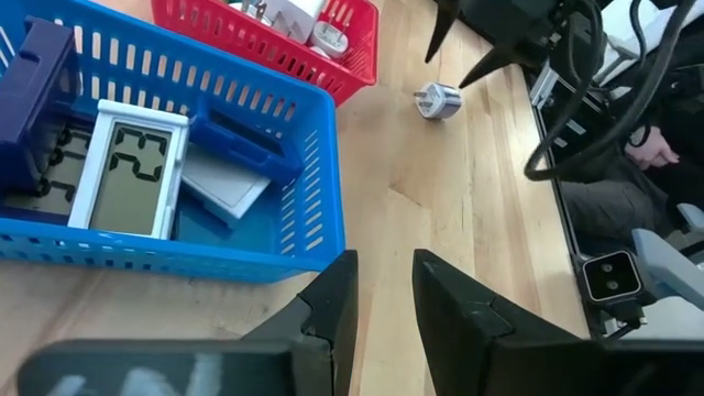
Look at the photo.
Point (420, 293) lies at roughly 0.095m from the camera.
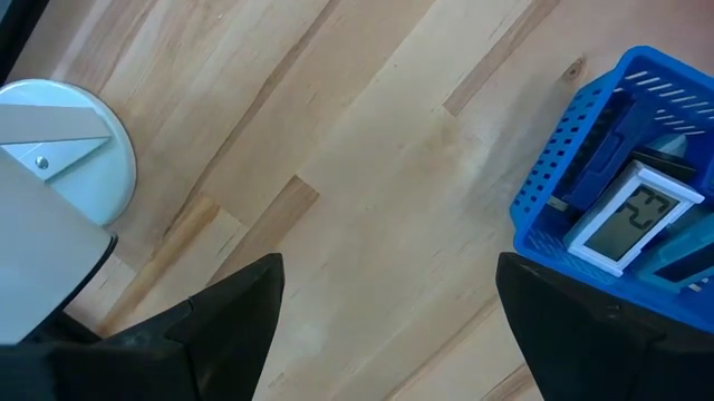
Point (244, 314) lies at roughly 0.077m from the camera.
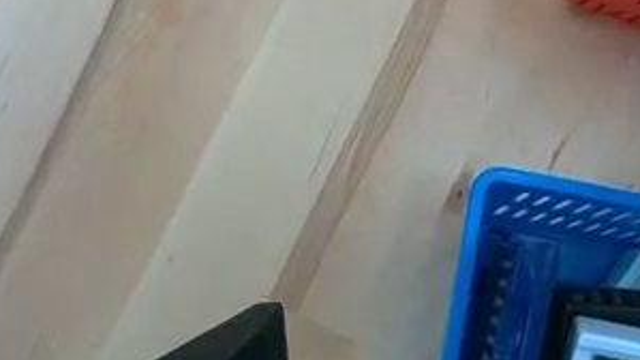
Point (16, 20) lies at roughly 0.270m from the camera.
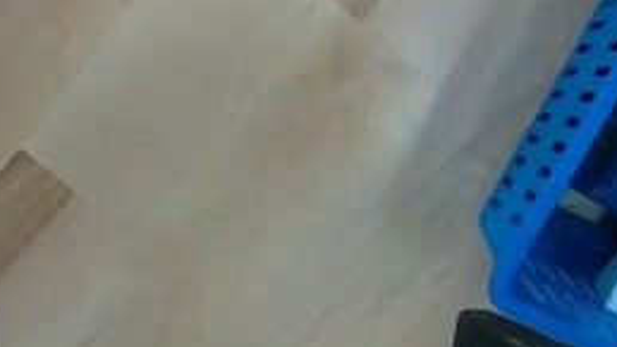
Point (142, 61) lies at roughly 0.234m from the camera.
